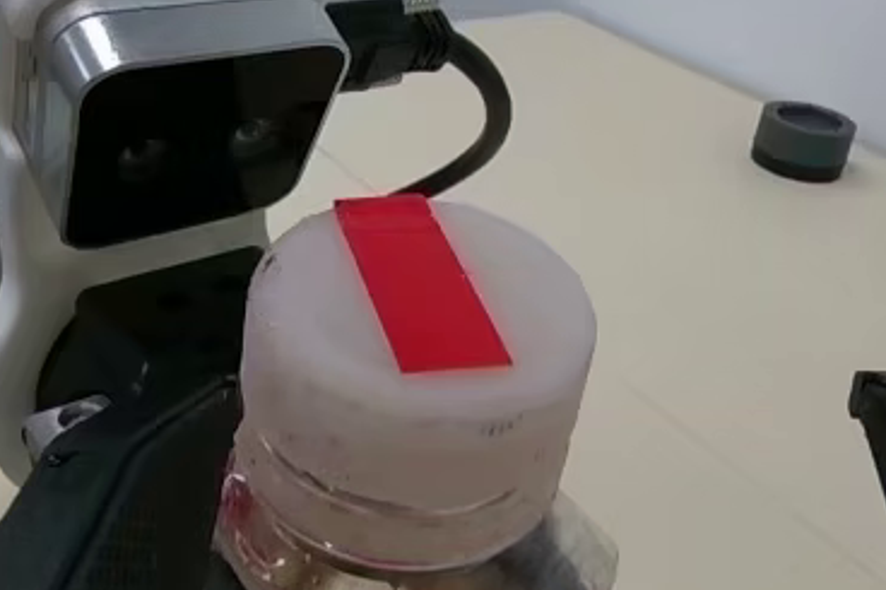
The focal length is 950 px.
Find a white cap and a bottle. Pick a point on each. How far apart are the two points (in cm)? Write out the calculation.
White cap: at (398, 468), depth ~ 10.0 cm
Bottle: at (403, 535), depth ~ 10.6 cm
Gap in the image plane ~ 0.9 cm
Depth gap = 10.6 - 10.0 = 0.6 cm
Straight-line distance = sqrt(gap in the image plane**2 + depth gap**2) = sqrt(0.9**2 + 0.6**2) = 1.1 cm
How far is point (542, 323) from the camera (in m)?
0.109
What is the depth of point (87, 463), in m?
0.074
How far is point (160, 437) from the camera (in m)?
0.080
